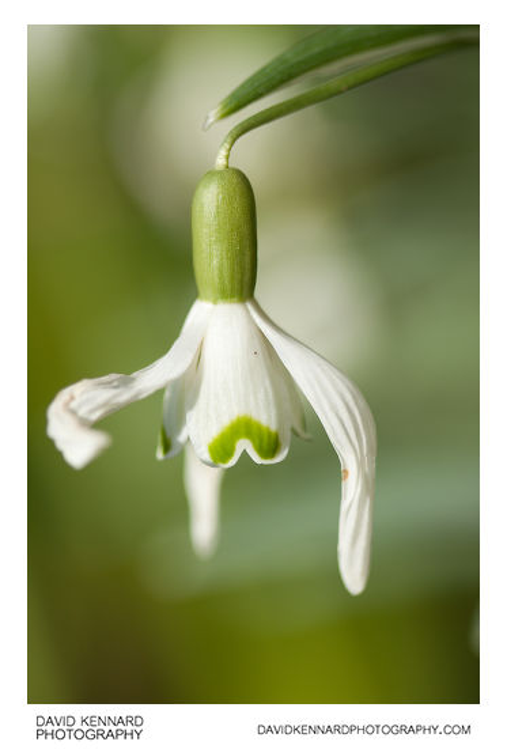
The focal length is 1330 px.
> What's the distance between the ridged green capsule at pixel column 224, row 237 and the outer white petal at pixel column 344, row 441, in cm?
Roughly 1.6 cm.
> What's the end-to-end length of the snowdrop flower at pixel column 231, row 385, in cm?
I make the snowdrop flower at pixel column 231, row 385 about 2.9 cm.
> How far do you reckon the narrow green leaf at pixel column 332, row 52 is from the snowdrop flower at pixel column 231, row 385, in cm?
roughly 2.3 cm
